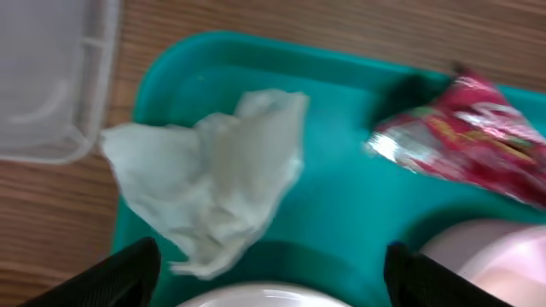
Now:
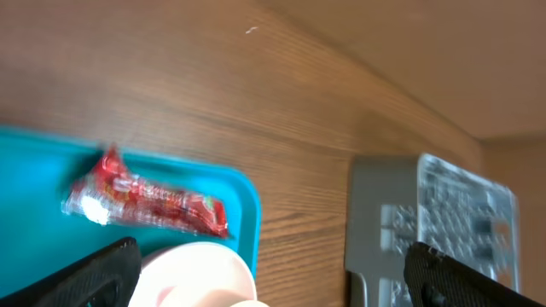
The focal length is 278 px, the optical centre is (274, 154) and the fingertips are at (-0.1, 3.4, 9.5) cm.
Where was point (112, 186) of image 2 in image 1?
[449, 125]
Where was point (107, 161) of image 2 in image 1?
[469, 85]
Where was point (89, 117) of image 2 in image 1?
[380, 37]
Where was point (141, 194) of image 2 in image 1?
[488, 140]
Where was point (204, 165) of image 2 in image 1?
out of view
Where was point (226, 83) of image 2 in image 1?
out of view
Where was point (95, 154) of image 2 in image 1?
[410, 82]
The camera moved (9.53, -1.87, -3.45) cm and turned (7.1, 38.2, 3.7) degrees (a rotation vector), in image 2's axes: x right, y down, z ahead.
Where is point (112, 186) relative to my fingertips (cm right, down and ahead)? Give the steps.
Same point in image 1: (449, 125)
Lens distortion: small
With the camera's turn undone = (449, 125) rotated by (-7.1, -38.2, -3.7) degrees = (244, 159)
Parallax in x = 244 − 112 = 132 px
Pixels from centre = 244 − 274 = -30 px
Depth = (focal length × move right − pixels from centre × move ahead) / parallax = (278 × 9.53 − (-30) × (-3.45)) / 132 = (2649.34 − 103.5) / 132 = 2545.84 / 132 = 19.3 cm
Right of the camera ≈ -11.4 cm
Down from the camera ≈ 2.2 cm
Offset = (right, down, depth) − fingertips = (-11.4, 2.2, 19.3) − (-0.1, 3.4, 9.5) = (-11.3, -1.2, 9.8) cm
Between the fingers? no
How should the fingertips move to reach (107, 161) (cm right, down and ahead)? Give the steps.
Same point in image 1: (469, 85)
Lens distortion: small
With the camera's turn undone = (469, 85) rotated by (-7.1, -38.2, -3.7) degrees = (254, 126)
Parallax in x = 254 − 107 = 147 px
Pixels from centre = 254 − 274 = -20 px
Depth = (focal length × move right − pixels from centre × move ahead) / parallax = (278 × 9.53 − (-20) × (-3.45)) / 147 = (2649.34 − 69) / 147 = 2580.34 / 147 = 17.6 cm
Right of the camera = (x − centre x) × depth / focal length = (107 − 274) × 17.6 / 278 = -10.6 cm
Down from the camera = (y − centre y) × depth / focal length = (161 − 154) × 17.6 / 278 = 0.4 cm
Offset = (right, down, depth) − fingertips = (-10.6, 0.4, 17.6) − (-0.1, 3.4, 9.5) = (-10.5, -3.0, 8.1) cm
Between the fingers? no
